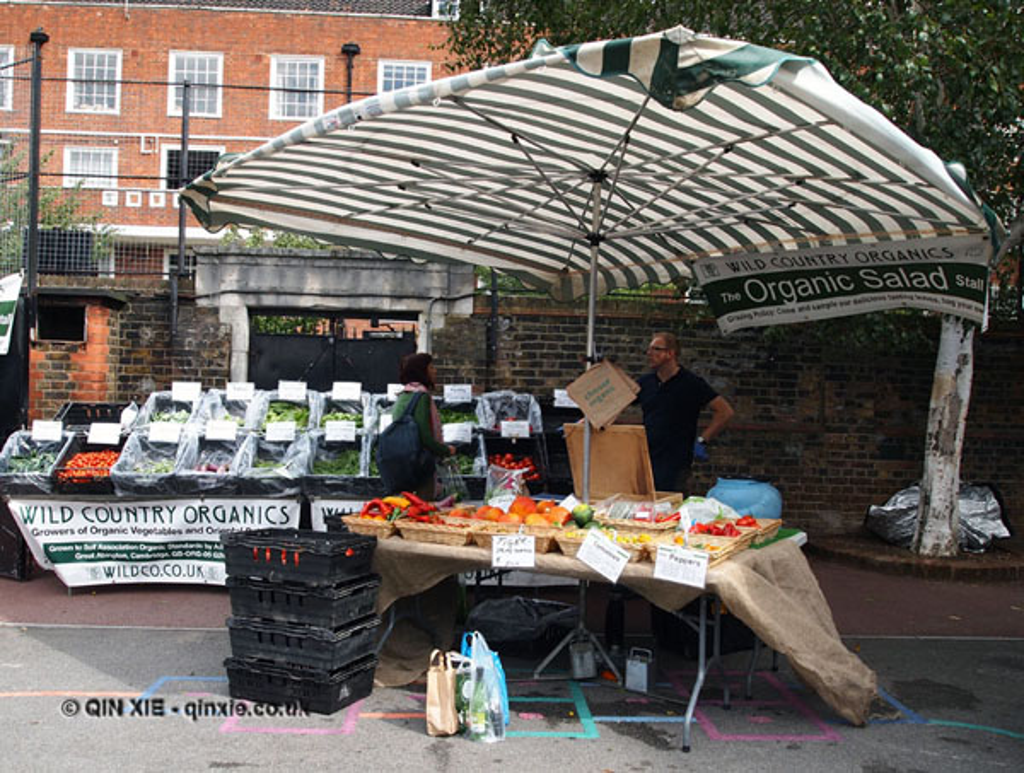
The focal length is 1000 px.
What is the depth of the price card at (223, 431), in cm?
823.4
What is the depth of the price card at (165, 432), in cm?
814.8
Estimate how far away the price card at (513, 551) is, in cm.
508.6
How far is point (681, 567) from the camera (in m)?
4.715
